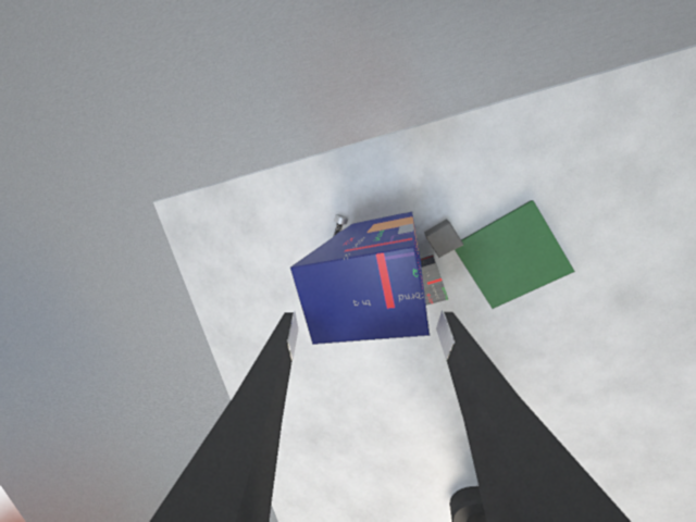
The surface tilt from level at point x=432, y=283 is 31 degrees.
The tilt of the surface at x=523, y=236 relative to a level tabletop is 0 degrees.
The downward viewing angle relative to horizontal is 69 degrees.
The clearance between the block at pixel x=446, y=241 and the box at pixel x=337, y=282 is 0.008 m.
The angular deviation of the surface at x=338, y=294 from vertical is 90 degrees.
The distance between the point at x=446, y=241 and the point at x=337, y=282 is 0.155 m.
